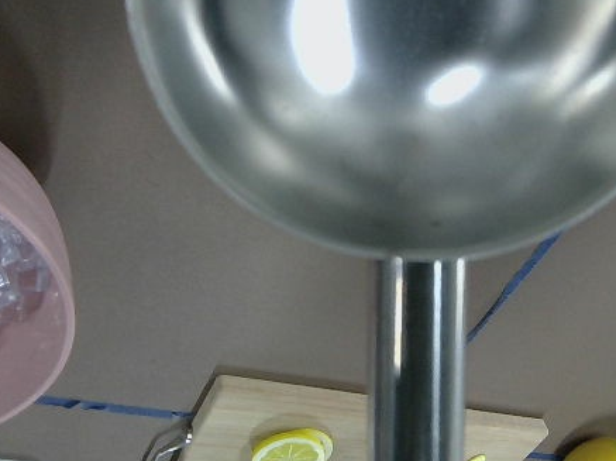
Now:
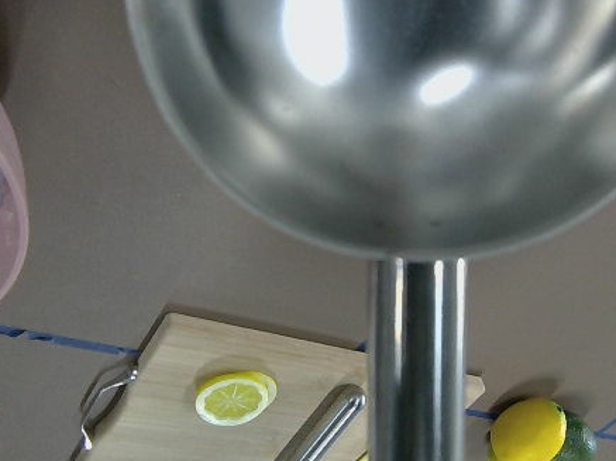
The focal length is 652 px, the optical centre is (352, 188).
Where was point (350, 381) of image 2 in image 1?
hidden
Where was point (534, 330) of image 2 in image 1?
[596, 368]
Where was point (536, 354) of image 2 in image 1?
[599, 392]
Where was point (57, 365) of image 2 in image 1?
[113, 433]
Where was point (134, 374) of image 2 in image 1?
[189, 438]
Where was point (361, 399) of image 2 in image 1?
hidden
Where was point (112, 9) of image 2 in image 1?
[145, 87]
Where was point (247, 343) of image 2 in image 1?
[299, 400]
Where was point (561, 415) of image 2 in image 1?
out of view
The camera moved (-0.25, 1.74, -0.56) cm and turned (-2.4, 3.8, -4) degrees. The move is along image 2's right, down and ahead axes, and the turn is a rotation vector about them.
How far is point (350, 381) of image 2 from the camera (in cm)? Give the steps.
Match in image 1: hidden, so can't triangulate
Depth by eye ≈ 58.5 cm
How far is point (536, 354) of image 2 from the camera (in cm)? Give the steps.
Match in image 1: (599, 392)
Lens distortion: small
With the camera's turn undone = (599, 392) rotated by (2.4, -3.8, 4) degrees = (535, 373)
Parallax in y = 373 − 354 = 19 px
Pixels from centre = 373 − 188 = 185 px
Depth = (focal length × move down − pixels from centre × move ahead) ÷ parallax = (652 × 1.74 − 185 × (-0.56)) ÷ 19 = (1134.48 − (-103.6)) ÷ 19 = 1238.08 ÷ 19 = 65.2 cm
